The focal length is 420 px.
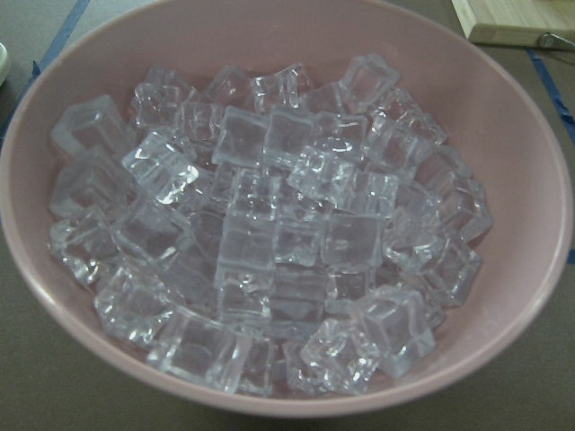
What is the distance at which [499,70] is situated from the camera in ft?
0.602

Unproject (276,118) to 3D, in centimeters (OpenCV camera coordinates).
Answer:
(-0.6, -4.7, 19.7)

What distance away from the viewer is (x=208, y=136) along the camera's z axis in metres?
0.196

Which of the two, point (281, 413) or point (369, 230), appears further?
point (369, 230)

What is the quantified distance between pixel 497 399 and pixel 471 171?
0.109m

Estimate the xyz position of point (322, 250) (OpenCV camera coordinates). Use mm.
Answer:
(14, 13, 169)

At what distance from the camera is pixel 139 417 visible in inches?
7.21

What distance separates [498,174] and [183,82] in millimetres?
153

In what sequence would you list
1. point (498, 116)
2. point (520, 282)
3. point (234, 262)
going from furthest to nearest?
1. point (498, 116)
2. point (234, 262)
3. point (520, 282)

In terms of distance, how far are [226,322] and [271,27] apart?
0.150 metres

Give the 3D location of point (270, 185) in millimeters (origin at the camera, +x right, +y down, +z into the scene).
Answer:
(-7, -14, 181)

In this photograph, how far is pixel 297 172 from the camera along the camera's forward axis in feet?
0.607

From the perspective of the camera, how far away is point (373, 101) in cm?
21.3

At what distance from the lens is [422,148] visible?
0.196 meters

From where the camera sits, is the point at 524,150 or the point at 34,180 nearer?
the point at 34,180

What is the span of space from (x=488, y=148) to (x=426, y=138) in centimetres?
2.8

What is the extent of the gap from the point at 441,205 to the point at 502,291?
0.163 ft

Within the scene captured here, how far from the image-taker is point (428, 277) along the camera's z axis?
0.167m

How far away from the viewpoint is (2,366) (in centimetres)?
19.1

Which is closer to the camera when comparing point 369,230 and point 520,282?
point 520,282

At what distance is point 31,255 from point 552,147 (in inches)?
7.21

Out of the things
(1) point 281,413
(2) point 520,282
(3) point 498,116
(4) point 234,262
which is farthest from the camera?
(3) point 498,116

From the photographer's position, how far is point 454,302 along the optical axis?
16.5cm
